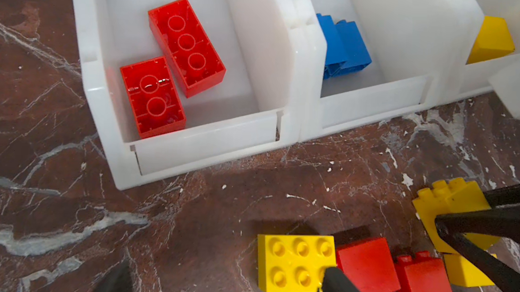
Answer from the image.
Which way, right or left, should the view swing so the shot moves off the yellow lego at pixel (x=294, y=258) and onto the red lego at pixel (x=199, y=68)?
Answer:
Left.
To make space for a caption beside the yellow lego at pixel (x=294, y=258), away from the red lego at pixel (x=199, y=68), should the image be padded on the left or right edge?
Answer:
Right.
